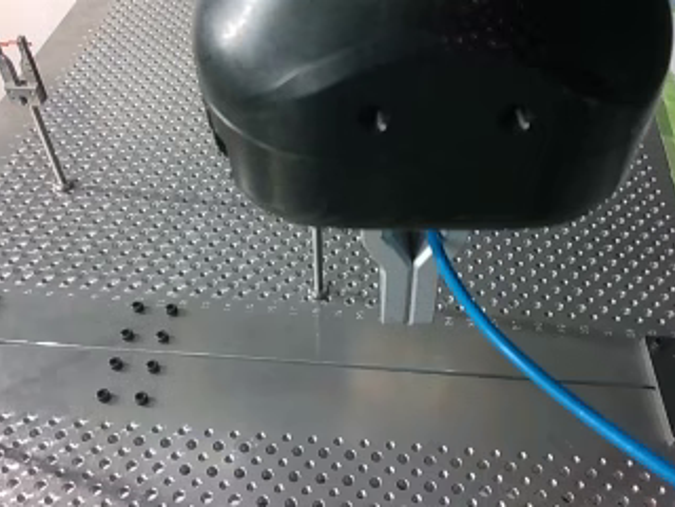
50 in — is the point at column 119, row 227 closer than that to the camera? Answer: Yes.
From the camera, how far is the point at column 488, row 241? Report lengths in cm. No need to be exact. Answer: 64 cm.
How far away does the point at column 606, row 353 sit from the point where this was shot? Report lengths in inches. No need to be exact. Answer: 21 in.
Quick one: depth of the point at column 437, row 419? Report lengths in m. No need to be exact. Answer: 0.50 m.
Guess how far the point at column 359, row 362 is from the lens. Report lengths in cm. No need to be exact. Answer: 54 cm.
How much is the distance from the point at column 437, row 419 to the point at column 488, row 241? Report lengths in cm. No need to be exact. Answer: 21 cm.
